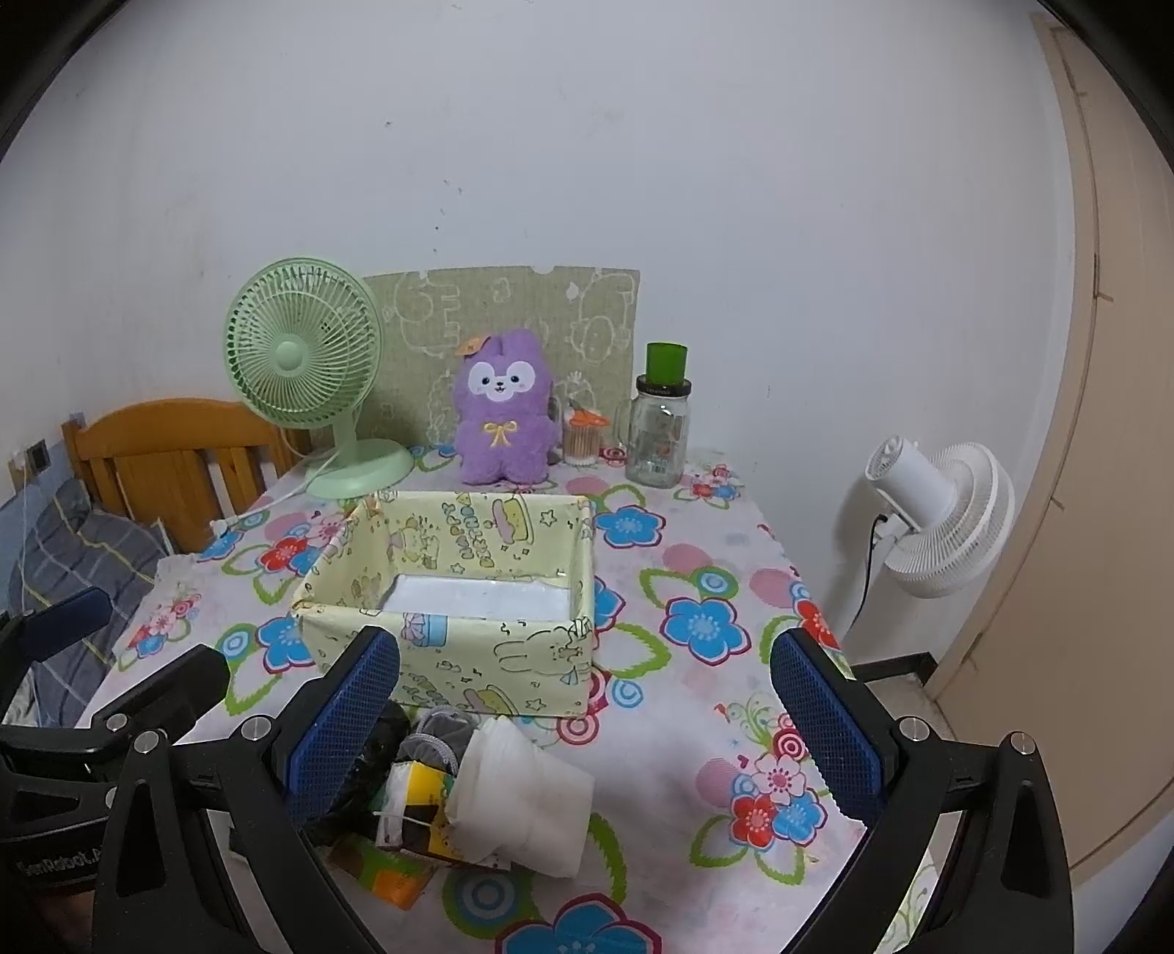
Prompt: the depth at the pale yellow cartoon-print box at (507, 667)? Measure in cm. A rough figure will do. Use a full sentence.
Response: The z-distance from the camera to the pale yellow cartoon-print box at (507, 667) is 26 centimeters.

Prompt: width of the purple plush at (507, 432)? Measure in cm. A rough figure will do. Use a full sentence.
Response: The real-world width of the purple plush at (507, 432) is close to 13 centimeters.

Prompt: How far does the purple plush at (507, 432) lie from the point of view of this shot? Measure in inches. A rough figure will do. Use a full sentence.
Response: Seen from the camera, the purple plush at (507, 432) lies at a depth of 23 inches.

